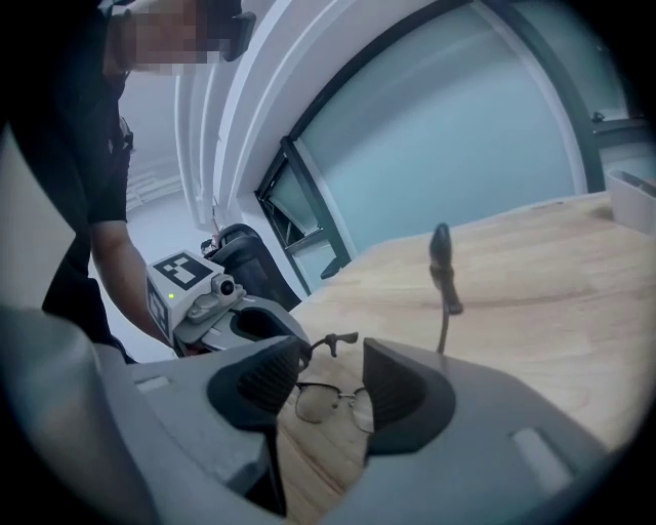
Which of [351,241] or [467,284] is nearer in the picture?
[467,284]

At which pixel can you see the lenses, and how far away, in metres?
(331,399), 0.141 metres

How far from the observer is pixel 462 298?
0.182 metres

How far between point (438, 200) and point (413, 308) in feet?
2.748

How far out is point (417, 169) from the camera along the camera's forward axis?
0.744m

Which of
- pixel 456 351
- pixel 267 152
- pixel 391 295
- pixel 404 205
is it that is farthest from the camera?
pixel 267 152

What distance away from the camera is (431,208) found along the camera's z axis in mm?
801

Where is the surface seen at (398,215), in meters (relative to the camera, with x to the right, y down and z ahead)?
(0.459, -0.302, 0.960)

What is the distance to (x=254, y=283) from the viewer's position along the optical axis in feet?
1.850

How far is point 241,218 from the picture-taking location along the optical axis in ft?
6.061

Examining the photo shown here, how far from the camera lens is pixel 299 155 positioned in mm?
1192

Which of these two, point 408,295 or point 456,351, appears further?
point 408,295

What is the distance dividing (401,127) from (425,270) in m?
0.889

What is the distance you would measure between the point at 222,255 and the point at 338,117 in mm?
1146

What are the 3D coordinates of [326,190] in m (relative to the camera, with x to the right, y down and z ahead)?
(-0.026, -0.598, 1.235)

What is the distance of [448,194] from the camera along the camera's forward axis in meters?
0.697

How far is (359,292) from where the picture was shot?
0.360 metres

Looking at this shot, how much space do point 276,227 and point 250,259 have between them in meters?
1.579
